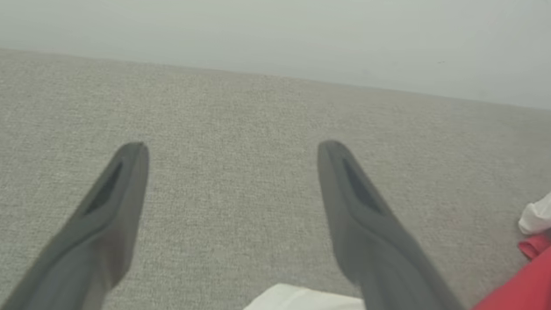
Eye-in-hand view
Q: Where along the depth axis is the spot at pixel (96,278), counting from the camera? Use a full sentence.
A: The spot at pixel (96,278) has a depth from the camera of 7.3 cm.
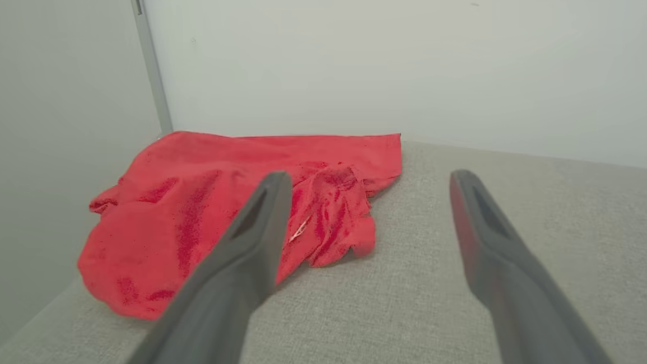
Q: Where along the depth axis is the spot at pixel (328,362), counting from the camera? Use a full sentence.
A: The spot at pixel (328,362) has a depth from the camera of 25.6 cm.
